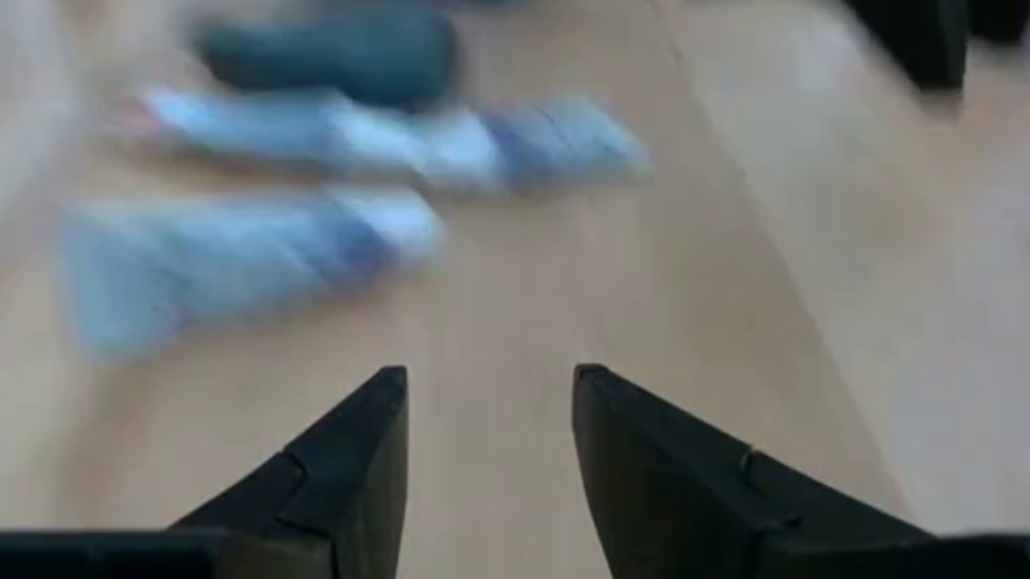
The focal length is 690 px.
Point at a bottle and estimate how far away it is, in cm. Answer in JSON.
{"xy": [336, 49], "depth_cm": 25.4}
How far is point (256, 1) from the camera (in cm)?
35.2
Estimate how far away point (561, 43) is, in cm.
36.2
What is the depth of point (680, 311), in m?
0.211
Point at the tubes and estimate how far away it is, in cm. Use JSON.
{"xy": [252, 240], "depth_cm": 17.3}
